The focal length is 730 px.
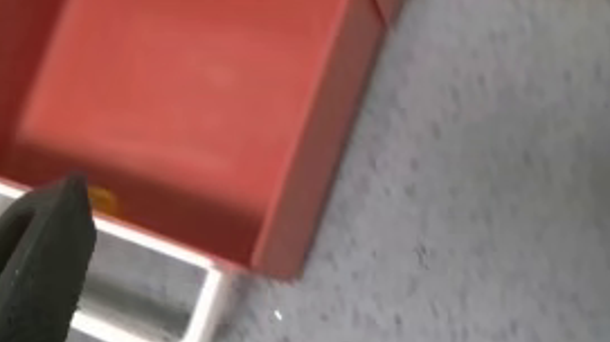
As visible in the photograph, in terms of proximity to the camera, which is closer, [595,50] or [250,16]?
[595,50]

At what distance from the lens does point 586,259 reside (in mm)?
323

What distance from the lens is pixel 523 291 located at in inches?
12.86

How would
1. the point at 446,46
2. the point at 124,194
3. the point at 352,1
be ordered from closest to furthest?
the point at 352,1
the point at 446,46
the point at 124,194

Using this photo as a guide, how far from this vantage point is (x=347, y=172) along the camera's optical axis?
14.47 inches

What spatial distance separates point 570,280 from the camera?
322mm

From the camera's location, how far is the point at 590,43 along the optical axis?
349 mm

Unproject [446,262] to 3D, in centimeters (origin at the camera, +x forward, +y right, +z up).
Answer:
(34.1, 6.7, -4.3)

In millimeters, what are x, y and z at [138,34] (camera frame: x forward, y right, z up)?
(420, -94, 76)

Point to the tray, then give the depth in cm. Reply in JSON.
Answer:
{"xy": [169, 68], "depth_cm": 40.8}

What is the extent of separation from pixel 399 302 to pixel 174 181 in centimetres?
13.6

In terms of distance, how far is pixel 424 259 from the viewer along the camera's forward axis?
0.34m

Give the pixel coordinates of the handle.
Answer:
(113,304)

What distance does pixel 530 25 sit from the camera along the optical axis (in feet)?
1.18

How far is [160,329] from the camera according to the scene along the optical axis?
14.73 inches

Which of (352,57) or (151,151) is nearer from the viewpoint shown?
(352,57)

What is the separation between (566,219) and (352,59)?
0.398ft

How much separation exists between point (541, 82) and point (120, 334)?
23.0 centimetres

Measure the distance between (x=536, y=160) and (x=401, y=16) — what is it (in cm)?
10.2
